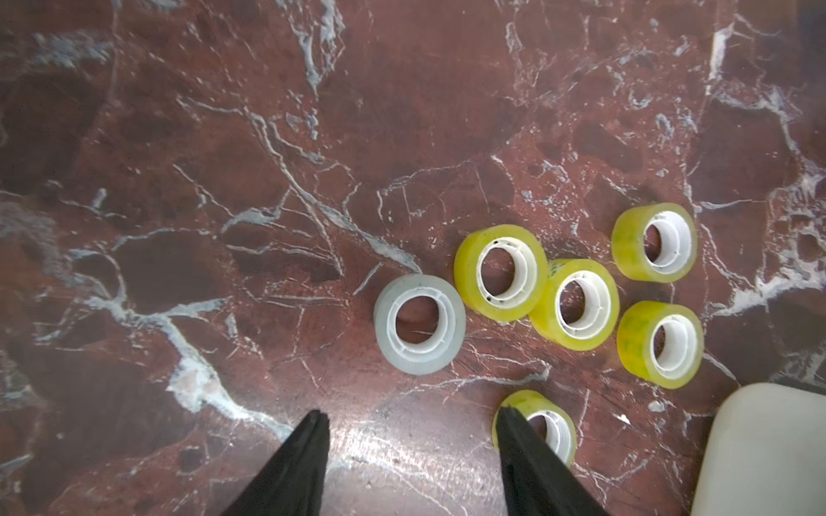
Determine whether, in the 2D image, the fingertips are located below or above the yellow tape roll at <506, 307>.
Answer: below
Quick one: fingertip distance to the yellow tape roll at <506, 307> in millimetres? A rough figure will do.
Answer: 81
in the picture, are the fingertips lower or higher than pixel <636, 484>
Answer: higher
